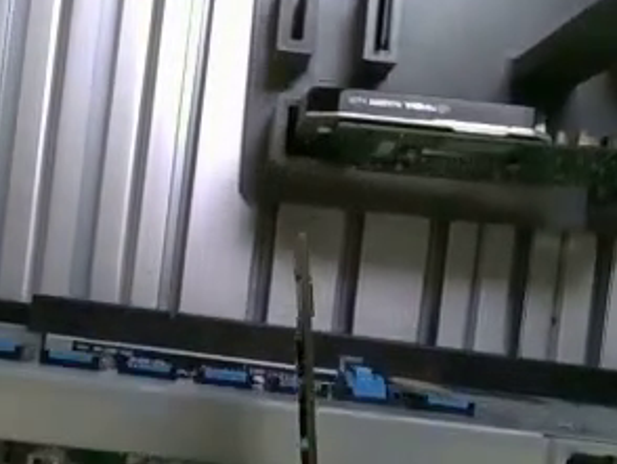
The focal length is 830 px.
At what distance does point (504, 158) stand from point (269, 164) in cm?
10.3

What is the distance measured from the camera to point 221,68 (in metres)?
0.38

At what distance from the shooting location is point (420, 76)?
380 millimetres

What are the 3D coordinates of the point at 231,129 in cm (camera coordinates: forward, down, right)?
(37.7, -4.6, -3.5)

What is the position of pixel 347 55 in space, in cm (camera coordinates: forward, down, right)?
(37.5, -7.6, 1.6)

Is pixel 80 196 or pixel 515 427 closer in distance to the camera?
pixel 515 427

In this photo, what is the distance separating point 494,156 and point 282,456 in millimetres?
171

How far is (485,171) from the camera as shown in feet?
1.14

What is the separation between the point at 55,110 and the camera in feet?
1.20

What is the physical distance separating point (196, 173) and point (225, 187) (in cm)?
1.5

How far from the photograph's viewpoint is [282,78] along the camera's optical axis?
373 millimetres

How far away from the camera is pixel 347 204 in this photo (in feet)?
1.24

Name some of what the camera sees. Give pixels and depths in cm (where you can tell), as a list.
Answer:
- ram (307, 425)
- expansion card (502, 143): 31.0 cm

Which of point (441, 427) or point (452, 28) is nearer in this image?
point (441, 427)

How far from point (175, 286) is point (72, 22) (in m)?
0.12

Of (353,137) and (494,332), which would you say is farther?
(494,332)

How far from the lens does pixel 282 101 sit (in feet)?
1.10

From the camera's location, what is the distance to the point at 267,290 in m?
0.38
